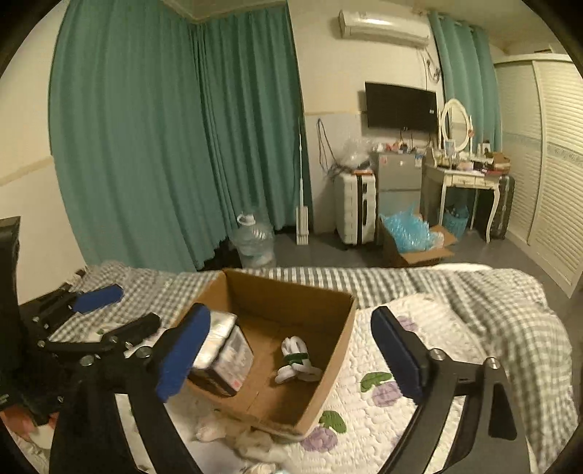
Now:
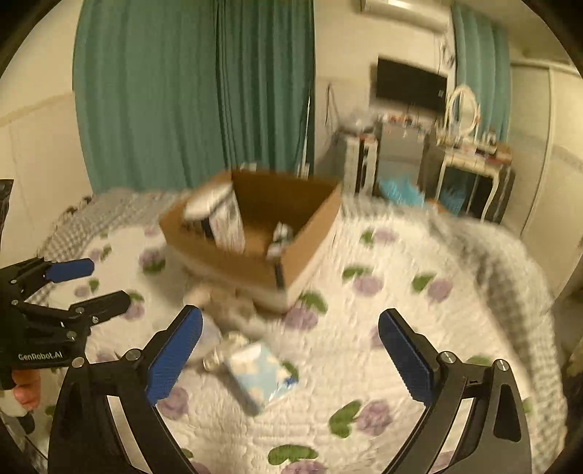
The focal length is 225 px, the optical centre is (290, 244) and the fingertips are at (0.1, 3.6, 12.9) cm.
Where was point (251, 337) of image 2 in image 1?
[272, 465]
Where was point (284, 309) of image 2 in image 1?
[303, 439]
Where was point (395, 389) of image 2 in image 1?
out of view
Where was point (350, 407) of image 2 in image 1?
out of view
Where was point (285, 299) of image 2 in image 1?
[303, 436]
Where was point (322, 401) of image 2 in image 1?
out of view
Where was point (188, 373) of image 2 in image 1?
out of view
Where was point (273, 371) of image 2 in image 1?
out of view
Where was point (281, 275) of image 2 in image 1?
[299, 432]
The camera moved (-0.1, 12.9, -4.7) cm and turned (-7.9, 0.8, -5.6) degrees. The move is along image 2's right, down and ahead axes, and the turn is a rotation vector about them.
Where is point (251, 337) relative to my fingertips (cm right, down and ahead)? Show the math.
In image 1: (272, 465)
Lens distortion: too large to triangulate
Depth ≈ 26.5 cm
Right of the camera ≈ -4.9 cm
Down from the camera ≈ 11.8 cm
From the fingertips = (right, down, depth) - fingertips = (-4.9, 11.8, 26.5) - (0.1, 3.6, 12.9) = (-5.0, 8.2, 13.6) cm
Between the fingers? no
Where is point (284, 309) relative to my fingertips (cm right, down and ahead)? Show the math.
In image 1: (303, 439)
Lens distortion: too large to triangulate
Depth ≈ 28.2 cm
Right of the camera ≈ -0.8 cm
Down from the camera ≈ 8.4 cm
From the fingertips = (right, down, depth) - fingertips = (-0.8, 8.4, 28.2) - (0.1, 3.6, 12.9) = (-0.9, 4.8, 15.3) cm
Between the fingers? no
